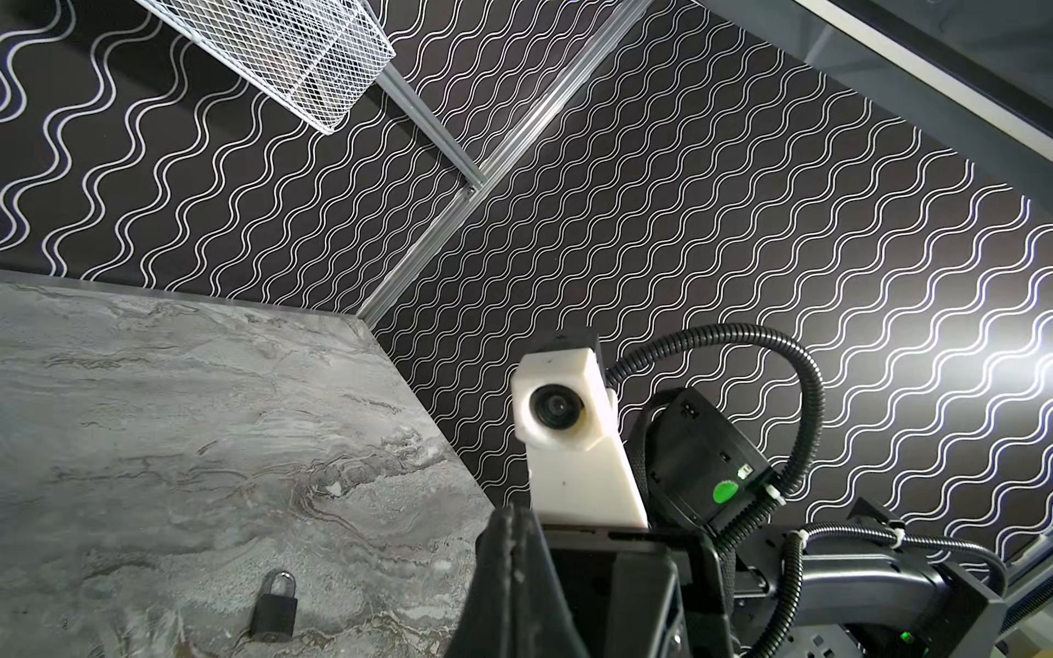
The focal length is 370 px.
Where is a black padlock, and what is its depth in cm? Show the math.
Pixel: (275, 603)
Edges: (255, 603), (296, 610)
Span in pixels = sqrt((296 - 255)^2 + (610 - 603)^2) = 42 px
Physical span: about 3.4 cm
Distance from the camera = focal length * physical span / span in pixels = 370 * 3.4 / 42 = 30.0 cm
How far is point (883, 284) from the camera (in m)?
0.563
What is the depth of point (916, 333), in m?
0.549
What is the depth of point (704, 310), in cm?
63.9
